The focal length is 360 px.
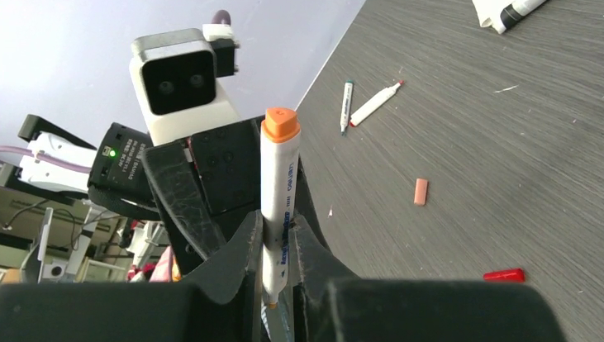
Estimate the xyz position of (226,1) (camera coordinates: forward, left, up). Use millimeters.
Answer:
(735, 157, 353)

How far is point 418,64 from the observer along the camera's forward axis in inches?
20.74

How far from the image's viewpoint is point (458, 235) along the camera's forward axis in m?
0.38

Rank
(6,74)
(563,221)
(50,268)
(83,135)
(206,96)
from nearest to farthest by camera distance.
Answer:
1. (206,96)
2. (563,221)
3. (6,74)
4. (83,135)
5. (50,268)

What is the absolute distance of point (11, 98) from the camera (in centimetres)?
71.8

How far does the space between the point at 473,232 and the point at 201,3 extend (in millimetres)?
661

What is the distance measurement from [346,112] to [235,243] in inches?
21.71

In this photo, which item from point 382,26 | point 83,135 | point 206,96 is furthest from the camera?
point 83,135

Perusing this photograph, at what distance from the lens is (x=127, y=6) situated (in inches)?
27.19

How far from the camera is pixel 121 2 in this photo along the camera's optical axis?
685 millimetres

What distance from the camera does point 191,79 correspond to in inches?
8.08

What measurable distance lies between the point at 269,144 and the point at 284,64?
76.6cm

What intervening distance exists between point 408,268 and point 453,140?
0.522 feet

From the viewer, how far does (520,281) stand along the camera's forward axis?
310 millimetres

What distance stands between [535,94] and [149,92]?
0.36 meters

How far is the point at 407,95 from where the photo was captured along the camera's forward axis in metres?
0.52

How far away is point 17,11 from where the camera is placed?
0.65 metres

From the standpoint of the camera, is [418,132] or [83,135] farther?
[83,135]

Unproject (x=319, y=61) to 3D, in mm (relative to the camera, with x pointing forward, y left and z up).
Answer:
(857, -40, 261)

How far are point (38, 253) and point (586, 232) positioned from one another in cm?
89.7

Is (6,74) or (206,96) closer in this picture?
(206,96)

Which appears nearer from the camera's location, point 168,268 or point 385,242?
point 385,242

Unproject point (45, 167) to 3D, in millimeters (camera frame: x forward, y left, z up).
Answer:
(393, 297, 4)
